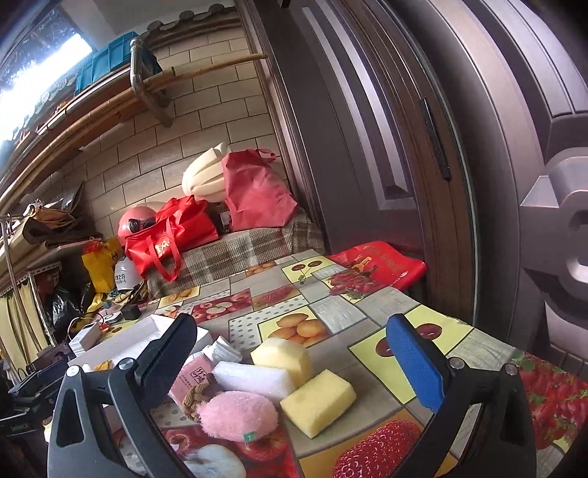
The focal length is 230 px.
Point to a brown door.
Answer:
(404, 147)

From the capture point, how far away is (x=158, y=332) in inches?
17.22

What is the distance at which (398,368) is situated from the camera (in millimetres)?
194

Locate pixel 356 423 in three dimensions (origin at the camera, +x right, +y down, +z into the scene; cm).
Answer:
(5.7, 15.2, 14.9)

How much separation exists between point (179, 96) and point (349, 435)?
152.4 centimetres

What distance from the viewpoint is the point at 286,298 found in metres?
0.46

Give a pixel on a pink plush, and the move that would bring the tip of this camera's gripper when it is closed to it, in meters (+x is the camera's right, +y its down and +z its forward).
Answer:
(237,410), offset (-0.046, 0.099, 0.023)

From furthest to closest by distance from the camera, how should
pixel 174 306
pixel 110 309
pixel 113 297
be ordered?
1. pixel 113 297
2. pixel 110 309
3. pixel 174 306

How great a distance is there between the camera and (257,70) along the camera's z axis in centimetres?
91.4

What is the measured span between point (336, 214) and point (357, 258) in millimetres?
192

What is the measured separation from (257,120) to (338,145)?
1.815ft

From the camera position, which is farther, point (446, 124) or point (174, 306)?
point (174, 306)

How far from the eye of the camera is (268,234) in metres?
0.82

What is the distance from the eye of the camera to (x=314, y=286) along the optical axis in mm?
479

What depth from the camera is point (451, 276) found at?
33.9 centimetres

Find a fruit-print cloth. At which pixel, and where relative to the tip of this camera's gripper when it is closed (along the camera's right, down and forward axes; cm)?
(331, 313), offset (6.4, 6.5, 22.5)

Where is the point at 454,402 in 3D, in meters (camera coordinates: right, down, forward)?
(0.049, 0.045, 0.042)

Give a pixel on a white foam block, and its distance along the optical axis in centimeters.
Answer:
[254, 381], 18.8 centimeters

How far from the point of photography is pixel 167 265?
78.6 centimetres

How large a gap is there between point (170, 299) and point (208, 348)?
463mm

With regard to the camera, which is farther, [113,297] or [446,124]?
[113,297]
